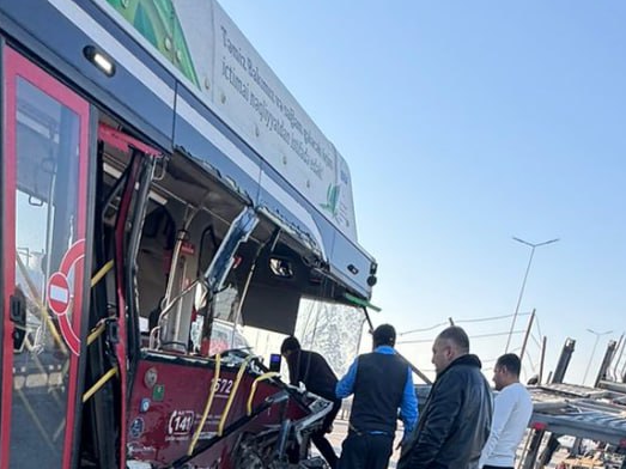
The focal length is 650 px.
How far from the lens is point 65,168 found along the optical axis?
3037mm

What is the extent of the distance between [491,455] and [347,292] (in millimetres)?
3003

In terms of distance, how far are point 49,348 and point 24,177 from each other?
82 centimetres

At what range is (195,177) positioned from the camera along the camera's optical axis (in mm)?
4470

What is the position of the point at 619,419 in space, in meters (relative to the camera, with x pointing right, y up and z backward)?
(3.24, -1.98, -7.39)

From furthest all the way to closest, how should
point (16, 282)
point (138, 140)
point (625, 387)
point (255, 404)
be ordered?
1. point (625, 387)
2. point (255, 404)
3. point (138, 140)
4. point (16, 282)

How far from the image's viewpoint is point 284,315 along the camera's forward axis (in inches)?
336

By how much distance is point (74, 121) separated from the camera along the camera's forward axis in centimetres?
306

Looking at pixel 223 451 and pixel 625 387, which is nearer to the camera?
pixel 223 451

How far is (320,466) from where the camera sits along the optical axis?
7.10 m

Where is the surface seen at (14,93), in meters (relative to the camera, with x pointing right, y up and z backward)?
(-1.29, 0.61, -2.68)

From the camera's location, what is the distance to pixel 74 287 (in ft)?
10.3

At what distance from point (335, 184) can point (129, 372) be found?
478 cm

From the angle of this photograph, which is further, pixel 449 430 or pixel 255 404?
pixel 255 404

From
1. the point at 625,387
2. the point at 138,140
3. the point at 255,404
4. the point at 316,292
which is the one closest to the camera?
the point at 138,140

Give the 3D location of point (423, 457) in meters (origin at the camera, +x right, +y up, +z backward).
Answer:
(0.64, -1.33, -4.00)

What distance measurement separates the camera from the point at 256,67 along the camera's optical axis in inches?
229

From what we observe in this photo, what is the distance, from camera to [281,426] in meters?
5.85

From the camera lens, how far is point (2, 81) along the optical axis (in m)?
2.61

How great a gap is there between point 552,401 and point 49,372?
22.6ft

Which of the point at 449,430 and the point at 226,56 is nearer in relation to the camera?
the point at 449,430

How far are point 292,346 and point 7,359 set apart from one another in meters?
4.81

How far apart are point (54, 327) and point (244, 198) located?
1996mm
